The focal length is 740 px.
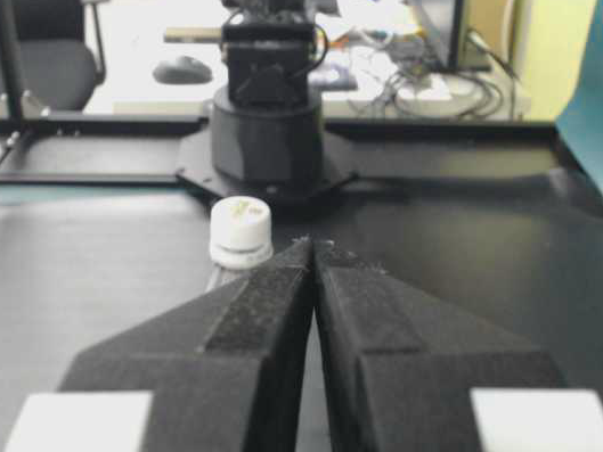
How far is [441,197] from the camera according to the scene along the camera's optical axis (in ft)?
2.525

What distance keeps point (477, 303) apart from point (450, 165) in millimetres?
266

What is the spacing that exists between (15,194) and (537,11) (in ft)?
5.908

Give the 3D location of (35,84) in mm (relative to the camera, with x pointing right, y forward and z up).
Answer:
(-737, 2066, 392)

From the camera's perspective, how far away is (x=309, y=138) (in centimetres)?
68.8

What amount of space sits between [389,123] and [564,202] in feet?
0.775

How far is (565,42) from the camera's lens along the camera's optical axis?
6.497ft

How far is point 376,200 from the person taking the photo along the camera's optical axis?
75.9cm

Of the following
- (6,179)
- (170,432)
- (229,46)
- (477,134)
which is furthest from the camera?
(477,134)

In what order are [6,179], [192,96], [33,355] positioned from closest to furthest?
[33,355] → [6,179] → [192,96]

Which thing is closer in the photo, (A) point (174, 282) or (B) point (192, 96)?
(A) point (174, 282)

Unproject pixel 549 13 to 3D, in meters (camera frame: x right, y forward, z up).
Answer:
(0.692, 2.064, 0.594)

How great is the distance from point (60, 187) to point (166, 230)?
14.7 cm

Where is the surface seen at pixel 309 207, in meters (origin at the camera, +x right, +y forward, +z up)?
(0.008, 0.741, 0.018)

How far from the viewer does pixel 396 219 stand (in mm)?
726

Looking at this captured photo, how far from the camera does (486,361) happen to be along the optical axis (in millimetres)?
85

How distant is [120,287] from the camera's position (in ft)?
2.014

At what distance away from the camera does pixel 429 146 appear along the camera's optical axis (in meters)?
0.881

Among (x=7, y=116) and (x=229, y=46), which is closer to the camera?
(x=229, y=46)

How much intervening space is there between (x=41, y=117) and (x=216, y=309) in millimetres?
839

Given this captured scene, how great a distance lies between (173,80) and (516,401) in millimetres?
1101

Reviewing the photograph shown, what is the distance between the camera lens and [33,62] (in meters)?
2.235
